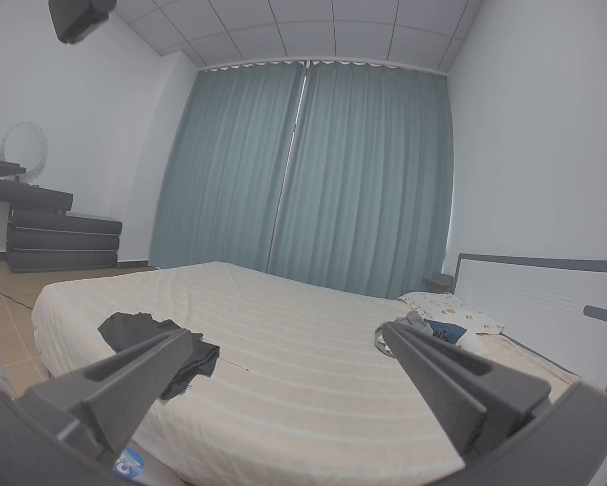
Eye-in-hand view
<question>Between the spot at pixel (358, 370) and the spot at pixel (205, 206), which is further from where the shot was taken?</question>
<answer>spot at pixel (205, 206)</answer>
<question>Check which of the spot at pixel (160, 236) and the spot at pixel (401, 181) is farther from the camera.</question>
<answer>spot at pixel (160, 236)</answer>
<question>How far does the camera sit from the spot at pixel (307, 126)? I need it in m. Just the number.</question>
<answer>2.04</answer>
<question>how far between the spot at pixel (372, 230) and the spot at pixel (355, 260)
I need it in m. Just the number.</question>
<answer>0.33</answer>
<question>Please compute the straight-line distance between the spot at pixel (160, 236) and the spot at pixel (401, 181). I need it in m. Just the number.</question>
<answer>2.86</answer>
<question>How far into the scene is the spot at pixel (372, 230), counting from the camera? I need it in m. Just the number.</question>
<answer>1.97</answer>
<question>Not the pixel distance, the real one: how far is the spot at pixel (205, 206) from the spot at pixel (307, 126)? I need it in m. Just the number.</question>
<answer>1.45</answer>
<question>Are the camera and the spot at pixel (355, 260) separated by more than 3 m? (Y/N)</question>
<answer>N</answer>
